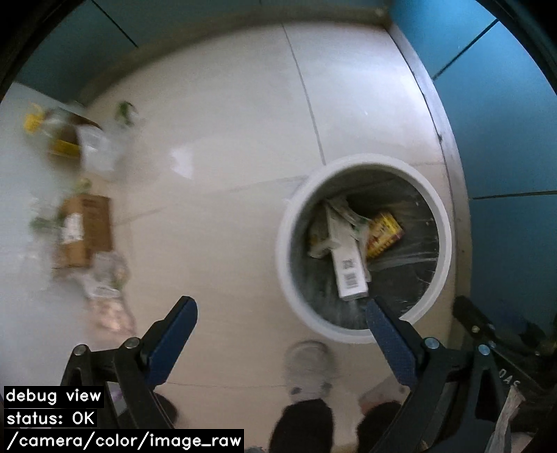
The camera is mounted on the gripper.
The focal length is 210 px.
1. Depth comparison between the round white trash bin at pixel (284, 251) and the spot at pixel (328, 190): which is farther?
The spot at pixel (328, 190)
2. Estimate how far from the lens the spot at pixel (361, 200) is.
Around 0.37 m
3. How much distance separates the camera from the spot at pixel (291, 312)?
Around 0.52 m
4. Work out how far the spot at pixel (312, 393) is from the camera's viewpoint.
Around 0.44 m
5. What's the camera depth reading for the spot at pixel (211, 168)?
Around 0.50 m
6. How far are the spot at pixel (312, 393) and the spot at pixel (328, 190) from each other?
Around 0.50 m
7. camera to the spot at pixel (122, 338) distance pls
Around 0.51 m
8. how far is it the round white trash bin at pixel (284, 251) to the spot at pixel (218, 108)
Around 0.46 m
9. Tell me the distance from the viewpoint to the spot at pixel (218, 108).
Around 0.49 m
